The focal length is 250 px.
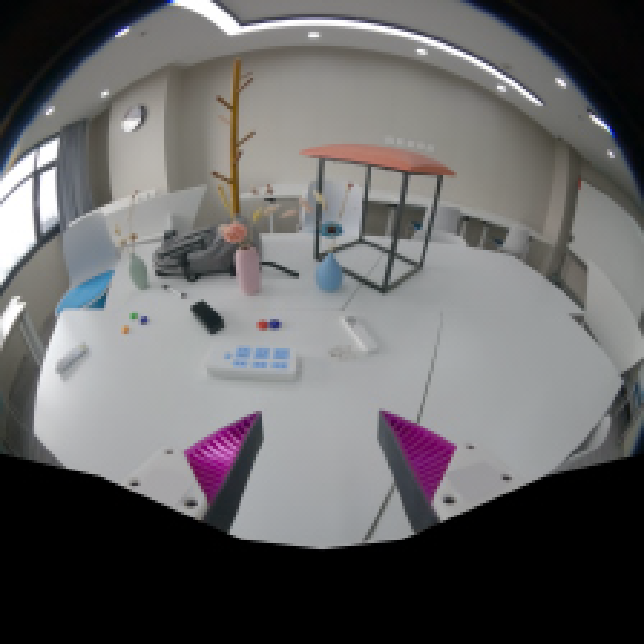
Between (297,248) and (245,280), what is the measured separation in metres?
0.42

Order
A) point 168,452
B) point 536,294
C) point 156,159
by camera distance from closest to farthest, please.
point 168,452
point 536,294
point 156,159

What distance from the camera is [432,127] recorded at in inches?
80.20

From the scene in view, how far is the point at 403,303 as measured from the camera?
819 mm

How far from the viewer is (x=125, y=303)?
74.1 centimetres

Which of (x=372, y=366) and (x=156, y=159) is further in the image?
(x=156, y=159)

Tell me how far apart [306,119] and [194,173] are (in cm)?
148.2

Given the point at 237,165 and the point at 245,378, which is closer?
the point at 245,378

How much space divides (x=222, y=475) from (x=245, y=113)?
314.9 centimetres

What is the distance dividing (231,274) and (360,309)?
490 millimetres

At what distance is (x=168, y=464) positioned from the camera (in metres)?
0.08

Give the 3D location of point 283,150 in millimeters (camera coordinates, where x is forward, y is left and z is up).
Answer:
(2327, 440, 1909)

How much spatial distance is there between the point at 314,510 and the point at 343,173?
298.0 centimetres

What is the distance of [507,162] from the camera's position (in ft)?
6.87

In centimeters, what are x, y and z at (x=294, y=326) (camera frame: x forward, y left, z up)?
(70.0, 7.7, -1.4)

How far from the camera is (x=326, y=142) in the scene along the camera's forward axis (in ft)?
7.45

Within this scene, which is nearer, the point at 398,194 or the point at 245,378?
the point at 245,378

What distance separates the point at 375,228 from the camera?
3009 mm

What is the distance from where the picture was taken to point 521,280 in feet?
3.63

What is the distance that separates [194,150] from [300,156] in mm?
1319

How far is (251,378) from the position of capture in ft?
1.78

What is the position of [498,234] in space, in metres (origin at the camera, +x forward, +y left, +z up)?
(2.866, -2.609, 1.284)

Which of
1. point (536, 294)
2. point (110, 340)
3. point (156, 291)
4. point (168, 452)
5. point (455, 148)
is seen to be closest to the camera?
point (168, 452)
